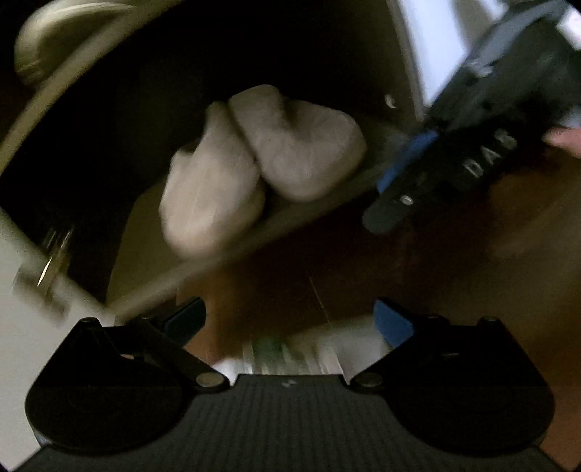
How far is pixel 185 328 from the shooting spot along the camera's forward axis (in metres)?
0.114

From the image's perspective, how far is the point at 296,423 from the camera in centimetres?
4.7

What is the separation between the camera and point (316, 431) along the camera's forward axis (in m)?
0.045

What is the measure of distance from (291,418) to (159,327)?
0.228 feet

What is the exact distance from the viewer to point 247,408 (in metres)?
0.052

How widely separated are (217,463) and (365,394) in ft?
0.122

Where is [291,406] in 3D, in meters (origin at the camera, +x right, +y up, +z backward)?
(0.000, -0.037, -0.053)

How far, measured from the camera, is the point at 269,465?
3.6cm

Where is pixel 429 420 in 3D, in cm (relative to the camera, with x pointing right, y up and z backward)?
(2.9, -3.9, -4.3)

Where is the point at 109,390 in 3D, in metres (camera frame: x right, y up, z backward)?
(-0.046, -0.038, -0.049)

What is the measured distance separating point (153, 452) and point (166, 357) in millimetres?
38

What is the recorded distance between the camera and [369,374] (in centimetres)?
6.3

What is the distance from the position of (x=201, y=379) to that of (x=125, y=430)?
0.085 ft

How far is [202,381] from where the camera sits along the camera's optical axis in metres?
0.061

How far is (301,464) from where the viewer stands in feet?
0.118

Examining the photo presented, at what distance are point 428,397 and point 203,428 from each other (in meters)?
0.051

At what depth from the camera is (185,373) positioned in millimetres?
63
